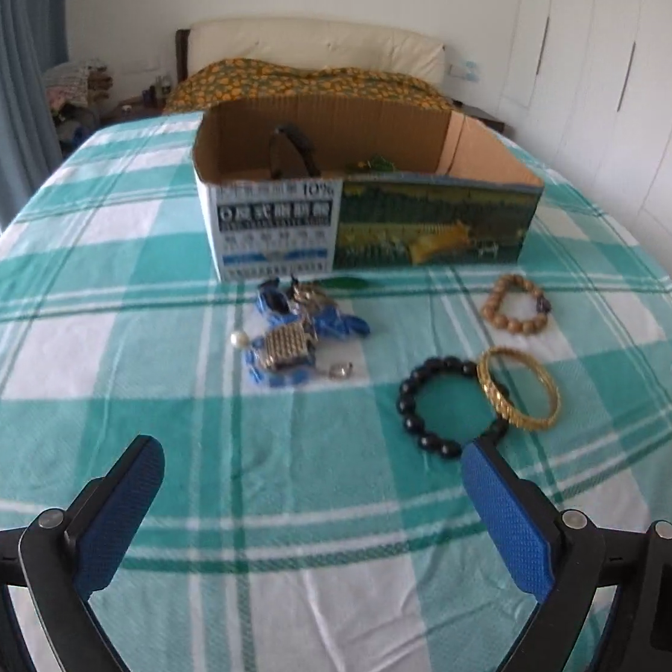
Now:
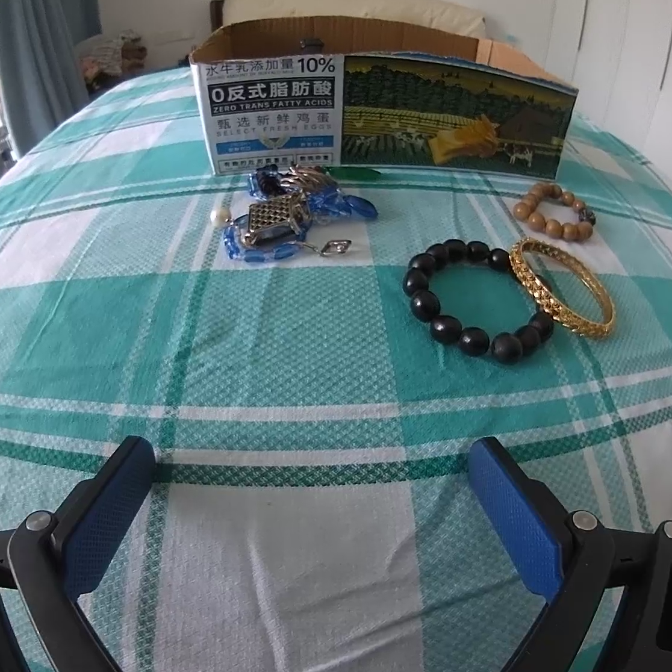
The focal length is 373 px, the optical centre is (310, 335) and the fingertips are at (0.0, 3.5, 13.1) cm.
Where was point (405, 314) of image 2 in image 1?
[399, 429]
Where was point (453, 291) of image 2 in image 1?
[433, 403]
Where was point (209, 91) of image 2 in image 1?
[218, 211]
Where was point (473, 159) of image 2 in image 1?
[446, 258]
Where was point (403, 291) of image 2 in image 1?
[396, 410]
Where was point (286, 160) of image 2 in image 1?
[285, 270]
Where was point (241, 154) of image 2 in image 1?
[245, 265]
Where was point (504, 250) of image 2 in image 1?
[473, 362]
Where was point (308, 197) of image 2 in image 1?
[313, 321]
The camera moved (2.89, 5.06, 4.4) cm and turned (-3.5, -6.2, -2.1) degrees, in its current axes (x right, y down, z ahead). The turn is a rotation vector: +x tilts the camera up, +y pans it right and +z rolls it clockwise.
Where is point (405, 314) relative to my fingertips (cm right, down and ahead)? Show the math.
In image 1: (399, 429)
Lens distortion: small
Without the rotation = (399, 429) rotated by (3.5, 6.2, 2.1) degrees = (438, 412)
Shift in y = 412 - 314 = 98 px
Pixels from centre = 412 - 335 = 77 px
Depth = (focal length · move down - pixels from centre · move ahead) / shift = (373 · 5.06 - 77 · 4.4) / 98 = (1887.38 - 338.8) / 98 = 1548.58 / 98 = 15.8 cm
Right of the camera = (x - centre x) · depth / focal length = (405 - 310) · 15.8 / 373 = 4.0 cm
Down from the camera = (y - centre y) · depth / focal length = (314 - 335) · 15.8 / 373 = -0.9 cm
Offset = (right, down, depth) - fingertips = (4.0, -0.9, 15.8) - (0.0, 3.5, 13.1) = (4.0, -4.4, 2.7) cm
Between the fingers? no
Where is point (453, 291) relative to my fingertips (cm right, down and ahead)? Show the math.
In image 1: (433, 403)
Lens distortion: too large to triangulate
Depth ≈ 15.8 cm
Right of the camera ≈ 6.4 cm
Down from the camera ≈ -2.0 cm
Offset = (right, down, depth) - fingertips = (6.4, -2.0, 15.8) - (0.0, 3.5, 13.1) = (6.4, -5.5, 2.7) cm
Between the fingers? no
